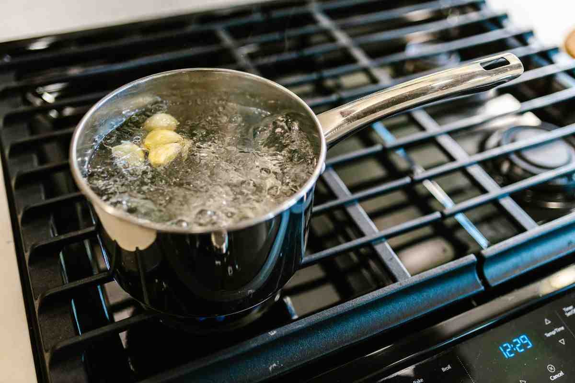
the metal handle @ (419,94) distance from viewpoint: 0.570 metres.
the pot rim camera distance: 0.461 metres.
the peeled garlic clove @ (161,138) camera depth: 0.568 metres.
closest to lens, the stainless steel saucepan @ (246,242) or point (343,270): The stainless steel saucepan @ (246,242).
